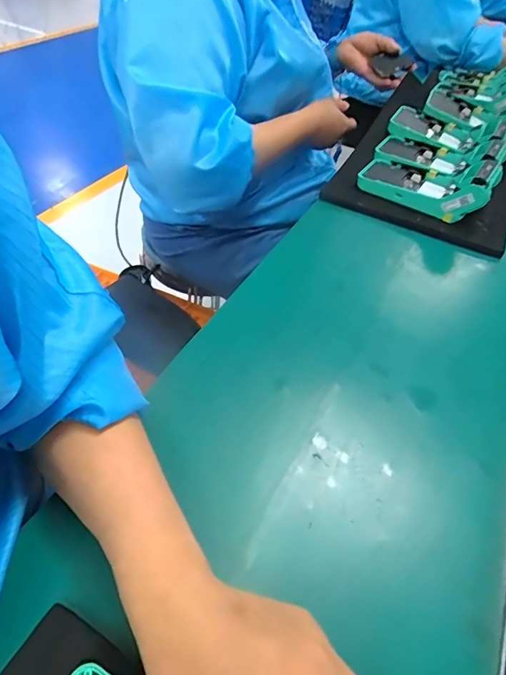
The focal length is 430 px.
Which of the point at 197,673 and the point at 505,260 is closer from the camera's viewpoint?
the point at 197,673

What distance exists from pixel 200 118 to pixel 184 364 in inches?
14.78

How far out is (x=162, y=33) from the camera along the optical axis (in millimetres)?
536

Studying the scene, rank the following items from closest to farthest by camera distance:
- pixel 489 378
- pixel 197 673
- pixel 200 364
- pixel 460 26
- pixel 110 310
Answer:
1. pixel 197 673
2. pixel 110 310
3. pixel 489 378
4. pixel 200 364
5. pixel 460 26

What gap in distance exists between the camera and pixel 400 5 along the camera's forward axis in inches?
42.60

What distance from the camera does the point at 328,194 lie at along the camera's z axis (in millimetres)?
610

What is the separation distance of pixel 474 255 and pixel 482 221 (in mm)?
75

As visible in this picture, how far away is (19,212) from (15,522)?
21.0 cm

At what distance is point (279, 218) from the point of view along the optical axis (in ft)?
2.570

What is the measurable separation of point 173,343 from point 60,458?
447mm

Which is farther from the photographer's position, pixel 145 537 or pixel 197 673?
pixel 145 537

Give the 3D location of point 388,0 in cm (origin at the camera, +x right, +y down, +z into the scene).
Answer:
(36.4, -90.8, 111.9)

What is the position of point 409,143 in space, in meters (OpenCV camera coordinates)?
(0.248, -0.308, 0.671)

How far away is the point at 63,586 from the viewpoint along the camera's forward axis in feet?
0.937

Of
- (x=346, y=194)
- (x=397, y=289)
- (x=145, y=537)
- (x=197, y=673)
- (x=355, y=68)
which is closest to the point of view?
(x=197, y=673)

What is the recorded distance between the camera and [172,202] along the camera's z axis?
0.620 meters

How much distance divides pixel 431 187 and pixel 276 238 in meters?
0.261

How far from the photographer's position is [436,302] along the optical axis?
1.695 ft

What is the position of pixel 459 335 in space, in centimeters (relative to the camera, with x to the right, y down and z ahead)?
(23.4, -0.3, 49.2)

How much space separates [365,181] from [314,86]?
0.196 m

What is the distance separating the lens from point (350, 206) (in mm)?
597

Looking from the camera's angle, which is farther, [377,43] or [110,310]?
[377,43]

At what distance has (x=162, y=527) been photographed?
10.07 inches
